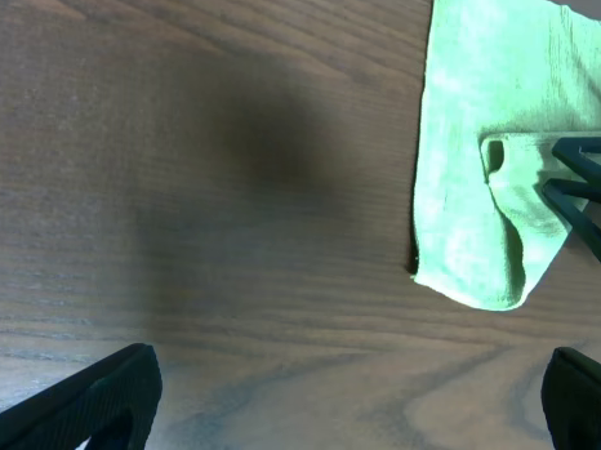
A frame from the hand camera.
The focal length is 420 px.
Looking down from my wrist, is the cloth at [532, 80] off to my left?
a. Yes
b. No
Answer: b
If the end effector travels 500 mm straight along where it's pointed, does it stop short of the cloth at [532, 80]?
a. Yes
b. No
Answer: b
